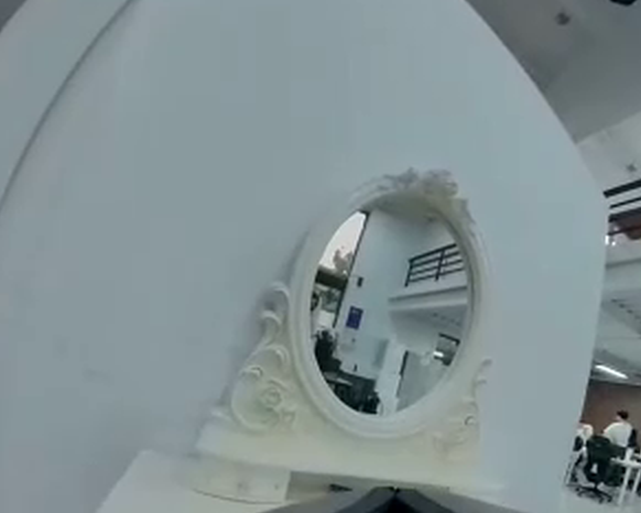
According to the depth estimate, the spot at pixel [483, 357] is 801 millimetres from the camera.
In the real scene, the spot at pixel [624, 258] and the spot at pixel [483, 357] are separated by 3261 millimetres, point to point.
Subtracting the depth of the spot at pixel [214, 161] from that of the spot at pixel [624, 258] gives 1822 millimetres.
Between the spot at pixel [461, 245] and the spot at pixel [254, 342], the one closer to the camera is the spot at pixel [254, 342].
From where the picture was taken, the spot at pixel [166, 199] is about 757 millimetres away.
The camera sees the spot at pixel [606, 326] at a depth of 3513 millimetres.
